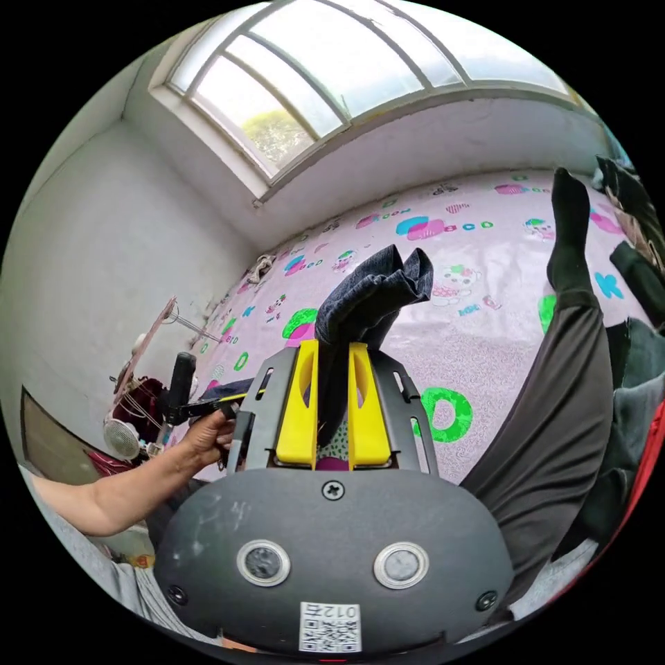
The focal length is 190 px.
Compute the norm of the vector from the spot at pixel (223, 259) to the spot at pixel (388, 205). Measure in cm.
207.7 centimeters
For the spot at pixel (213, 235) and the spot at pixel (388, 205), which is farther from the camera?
the spot at pixel (213, 235)
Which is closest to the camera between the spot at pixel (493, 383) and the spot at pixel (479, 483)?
the spot at pixel (479, 483)
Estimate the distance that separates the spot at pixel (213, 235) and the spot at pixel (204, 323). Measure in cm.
114.1 centimeters
